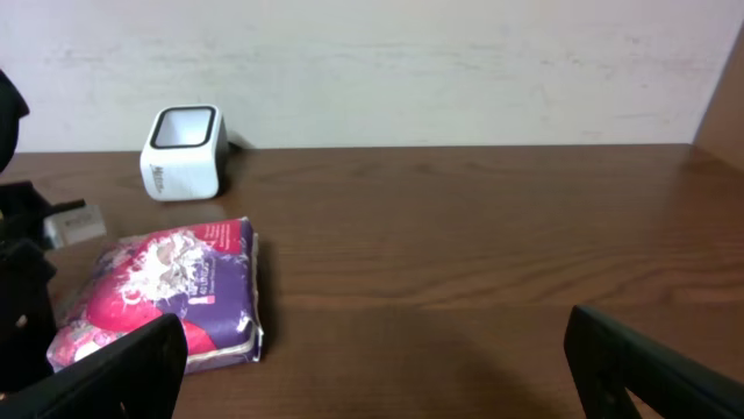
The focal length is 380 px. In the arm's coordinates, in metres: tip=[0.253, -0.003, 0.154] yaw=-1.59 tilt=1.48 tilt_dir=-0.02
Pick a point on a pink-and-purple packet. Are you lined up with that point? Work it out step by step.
Pink-and-purple packet: pixel (179, 271)
Spot straight below the gripper: below the picture
Error right in the picture ≈ -0.139 m
Error up in the picture ≈ 0.146 m
Picture right, in the arm's axes = (cos(yaw), sin(yaw)) = (cos(-1.59), sin(-1.59)) = (-0.019, -1.000)
Picture up, in the arm's axes = (-sin(yaw), cos(yaw)) = (1.000, -0.019)
Move = error right × picture right + error up × picture up = -0.139 × (-0.019, -1.000) + 0.146 × (1.000, -0.019) = (0.149, 0.136) m
Target = tip + move = (0.253, -0.003) + (0.149, 0.136) = (0.402, 0.133) m
Distance to move = √(0.149² + 0.136²) = 0.202 m
Lined up (within 0.02 m)? 0.202 ≥ 0.02, so no
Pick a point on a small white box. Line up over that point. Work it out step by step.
Small white box: pixel (184, 153)
Spot straight below the gripper: below the picture
Error right in the picture ≈ -0.223 m
Error up in the picture ≈ 0.356 m
Picture right, in the arm's axes = (cos(yaw), sin(yaw)) = (cos(-1.59), sin(-1.59)) = (-0.019, -1.000)
Picture up, in the arm's axes = (-sin(yaw), cos(yaw)) = (1.000, -0.019)
Move = error right × picture right + error up × picture up = -0.223 × (-0.019, -1.000) + 0.356 × (1.000, -0.019) = (0.360, 0.216) m
Target = tip + move = (0.253, -0.003) + (0.360, 0.216) = (0.613, 0.213) m
Distance to move = √(0.360² + 0.216²) = 0.420 m
Lined up before moving (within 0.02 m)? 0.420 ≥ 0.02, so no
